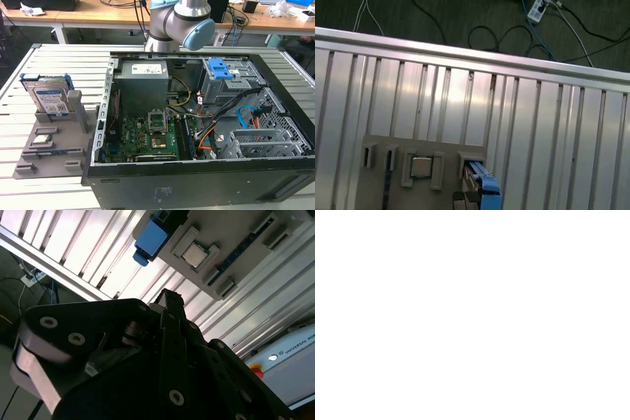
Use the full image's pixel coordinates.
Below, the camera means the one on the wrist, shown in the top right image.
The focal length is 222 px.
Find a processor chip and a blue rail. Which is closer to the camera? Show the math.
Processor chip: at (421, 166), depth ≈ 35.6 cm
Blue rail: at (484, 182), depth ≈ 21.9 cm
Comparison: 21.9 < 35.6
Closer: blue rail
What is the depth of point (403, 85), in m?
0.38
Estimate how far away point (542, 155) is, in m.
0.38
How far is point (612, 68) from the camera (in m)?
1.26
